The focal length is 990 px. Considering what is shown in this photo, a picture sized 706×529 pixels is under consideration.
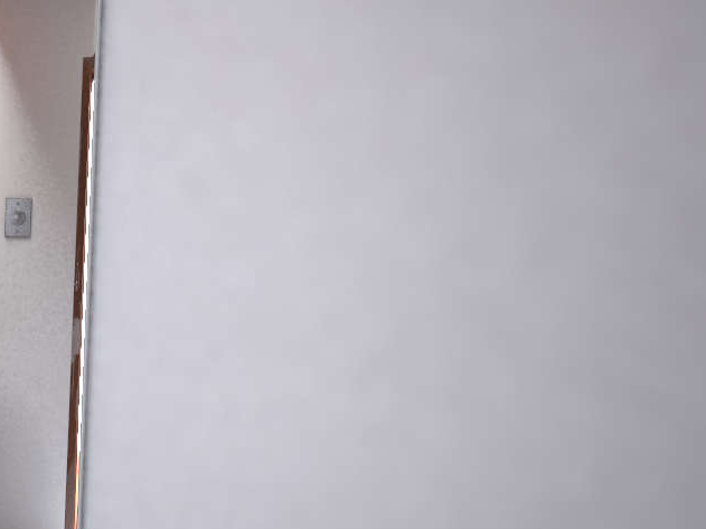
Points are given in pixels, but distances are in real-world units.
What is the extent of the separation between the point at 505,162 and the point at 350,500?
1.76ft

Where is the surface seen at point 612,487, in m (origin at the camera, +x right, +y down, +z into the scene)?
(0.36, 0.31, 1.44)

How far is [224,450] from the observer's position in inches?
57.3

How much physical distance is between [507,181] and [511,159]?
3 centimetres

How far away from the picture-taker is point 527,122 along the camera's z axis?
1.45m

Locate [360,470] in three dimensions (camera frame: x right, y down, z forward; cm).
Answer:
(1, 30, 145)

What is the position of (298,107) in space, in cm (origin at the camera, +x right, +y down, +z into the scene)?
(-8, -23, 146)

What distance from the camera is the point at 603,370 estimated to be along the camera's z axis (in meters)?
1.44

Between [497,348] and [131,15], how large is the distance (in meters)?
0.74

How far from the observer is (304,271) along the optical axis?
146 cm

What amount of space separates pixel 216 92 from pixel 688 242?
71 cm

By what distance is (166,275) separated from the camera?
1.47 meters

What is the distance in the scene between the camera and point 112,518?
1.46 m

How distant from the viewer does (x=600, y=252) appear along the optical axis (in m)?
1.44

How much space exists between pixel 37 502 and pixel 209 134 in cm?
60

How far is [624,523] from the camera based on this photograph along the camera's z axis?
143 cm

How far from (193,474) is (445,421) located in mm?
378

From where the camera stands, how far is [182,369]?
146 centimetres
